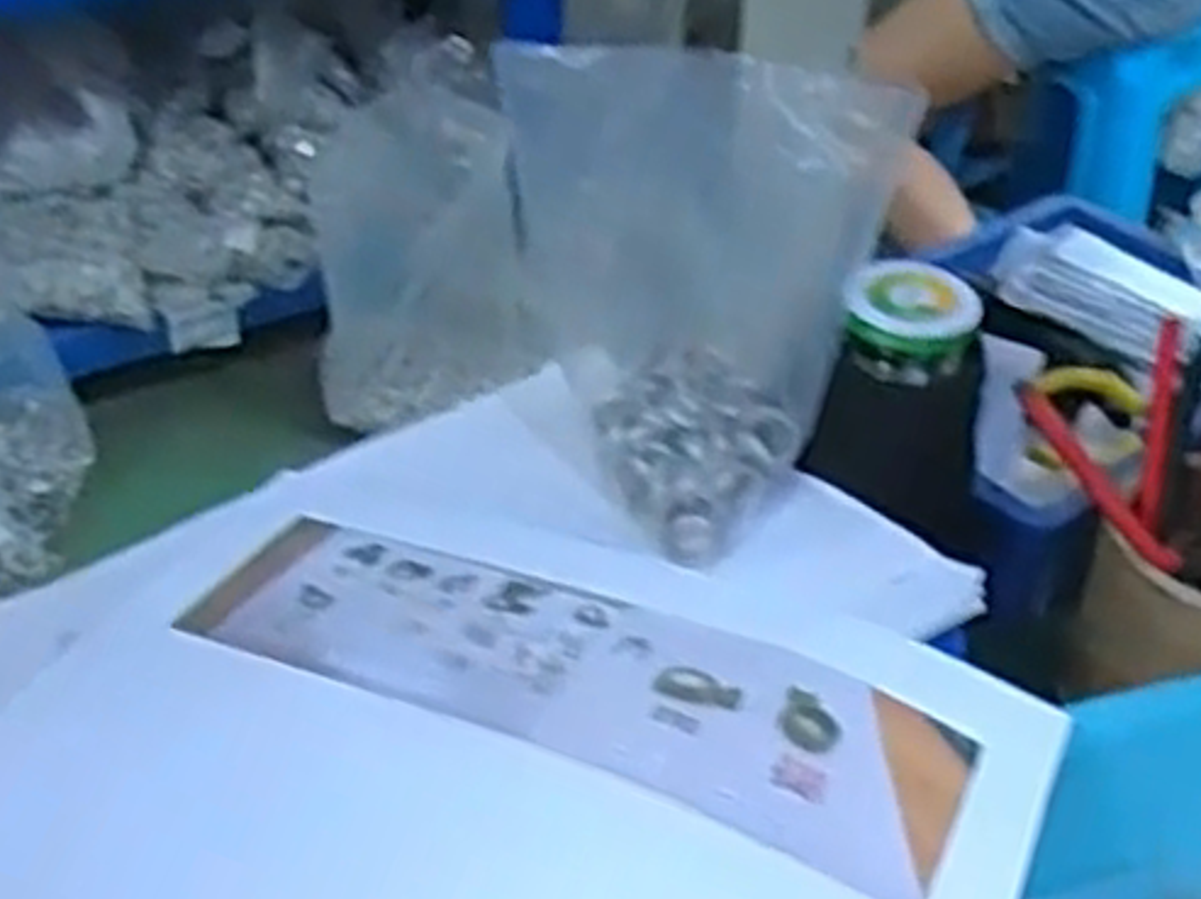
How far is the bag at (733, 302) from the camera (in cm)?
54.2
